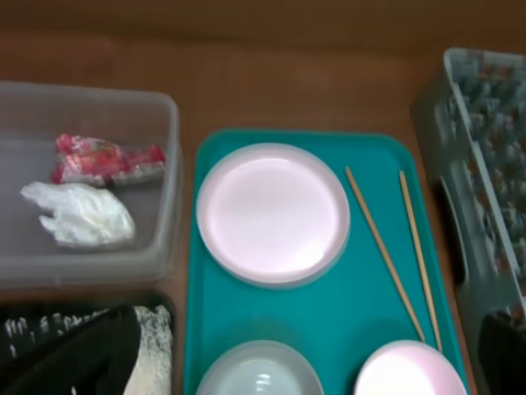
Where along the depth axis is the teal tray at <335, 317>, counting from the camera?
41.4 cm.
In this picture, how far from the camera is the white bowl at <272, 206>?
45.3 cm.
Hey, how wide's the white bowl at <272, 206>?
18.4 cm.
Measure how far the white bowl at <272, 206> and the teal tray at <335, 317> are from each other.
15.5 cm.
